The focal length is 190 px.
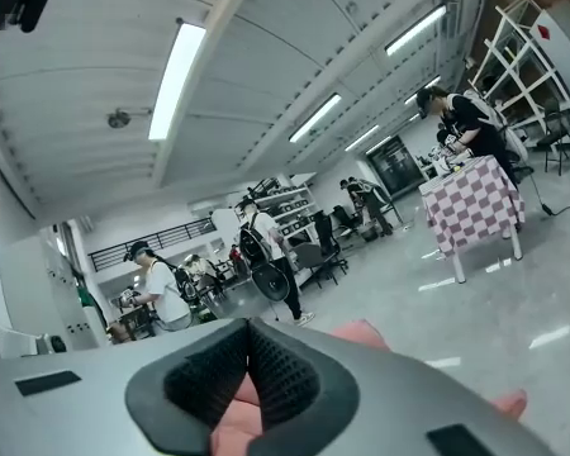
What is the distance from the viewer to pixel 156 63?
1221 millimetres

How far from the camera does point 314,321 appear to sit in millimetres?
2281

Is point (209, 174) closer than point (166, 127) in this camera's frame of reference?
No

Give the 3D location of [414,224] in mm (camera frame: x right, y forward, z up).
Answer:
(2745, 3807, 54)

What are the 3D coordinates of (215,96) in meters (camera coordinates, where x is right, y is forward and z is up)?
(-0.841, 2.088, 1.727)

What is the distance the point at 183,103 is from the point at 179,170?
1690mm

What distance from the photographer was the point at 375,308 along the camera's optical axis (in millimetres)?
1876

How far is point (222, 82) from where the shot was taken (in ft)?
6.353

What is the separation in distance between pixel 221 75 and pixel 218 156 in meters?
1.771

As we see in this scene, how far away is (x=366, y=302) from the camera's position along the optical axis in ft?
6.891

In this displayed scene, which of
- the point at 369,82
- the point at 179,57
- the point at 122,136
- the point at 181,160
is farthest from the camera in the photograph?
the point at 369,82

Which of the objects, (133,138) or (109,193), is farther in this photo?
(109,193)

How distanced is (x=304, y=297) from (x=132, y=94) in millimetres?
3741

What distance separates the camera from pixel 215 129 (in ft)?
8.841

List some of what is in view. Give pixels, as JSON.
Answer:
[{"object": "pink strap", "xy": [226, 454]}]

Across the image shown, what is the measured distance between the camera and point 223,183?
406.6 cm

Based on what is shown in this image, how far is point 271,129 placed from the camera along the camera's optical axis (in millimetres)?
3504

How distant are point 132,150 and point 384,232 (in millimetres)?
5170
